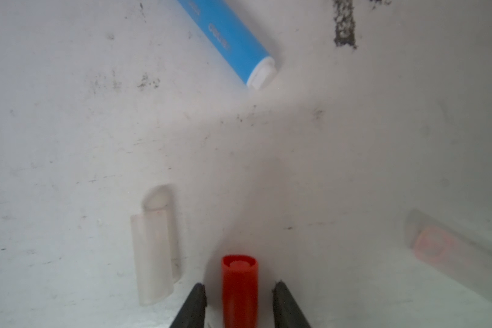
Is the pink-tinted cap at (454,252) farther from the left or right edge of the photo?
Left.
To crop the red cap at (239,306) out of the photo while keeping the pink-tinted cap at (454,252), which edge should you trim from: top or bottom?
Bottom.
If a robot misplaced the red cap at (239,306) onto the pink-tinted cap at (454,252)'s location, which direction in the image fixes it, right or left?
Left.
